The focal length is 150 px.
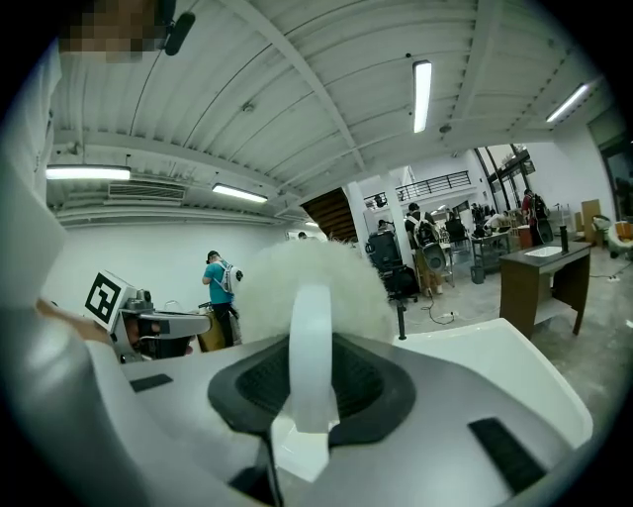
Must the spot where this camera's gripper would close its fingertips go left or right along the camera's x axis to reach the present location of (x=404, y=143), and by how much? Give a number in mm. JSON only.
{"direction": "right", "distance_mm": 1567}

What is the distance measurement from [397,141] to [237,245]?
4.293 meters

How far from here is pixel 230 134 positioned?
136.5 cm

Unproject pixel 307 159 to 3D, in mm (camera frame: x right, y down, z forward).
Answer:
(-174, -1694, 2299)

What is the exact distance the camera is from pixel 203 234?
2911mm

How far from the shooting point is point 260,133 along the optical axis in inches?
59.21

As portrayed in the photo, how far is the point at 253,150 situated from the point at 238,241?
8.583ft

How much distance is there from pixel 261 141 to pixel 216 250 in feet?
8.743

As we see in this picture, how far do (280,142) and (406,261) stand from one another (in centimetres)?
297.6

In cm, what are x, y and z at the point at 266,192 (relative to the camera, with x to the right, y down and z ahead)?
(-108.6, -140.1, 295.1)

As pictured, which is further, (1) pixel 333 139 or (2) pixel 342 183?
(2) pixel 342 183

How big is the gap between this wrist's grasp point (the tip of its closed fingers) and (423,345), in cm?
84.3

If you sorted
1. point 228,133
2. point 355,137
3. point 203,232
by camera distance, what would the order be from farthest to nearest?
point 203,232 → point 355,137 → point 228,133

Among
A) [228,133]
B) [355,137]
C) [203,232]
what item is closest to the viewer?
[228,133]

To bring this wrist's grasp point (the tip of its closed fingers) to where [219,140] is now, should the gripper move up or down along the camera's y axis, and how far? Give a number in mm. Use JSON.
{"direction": "up", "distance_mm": 1541}

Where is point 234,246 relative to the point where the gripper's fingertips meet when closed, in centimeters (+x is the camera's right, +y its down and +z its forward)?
(-218.9, -36.7, 356.3)

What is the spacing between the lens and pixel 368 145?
6.786ft

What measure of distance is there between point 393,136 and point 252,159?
2228mm

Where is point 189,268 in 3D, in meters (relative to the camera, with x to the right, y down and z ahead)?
(-2.639, 0.227, 2.517)

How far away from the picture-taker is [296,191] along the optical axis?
3.340 m

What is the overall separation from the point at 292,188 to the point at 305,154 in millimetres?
1137

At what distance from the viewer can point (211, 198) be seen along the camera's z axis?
2615mm

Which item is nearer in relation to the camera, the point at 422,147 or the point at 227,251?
the point at 422,147

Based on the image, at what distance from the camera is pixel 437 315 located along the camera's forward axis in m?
1.656

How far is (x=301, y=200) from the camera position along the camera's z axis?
3.463 m

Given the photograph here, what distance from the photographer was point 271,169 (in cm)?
236.0

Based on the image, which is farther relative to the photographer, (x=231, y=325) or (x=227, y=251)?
(x=227, y=251)
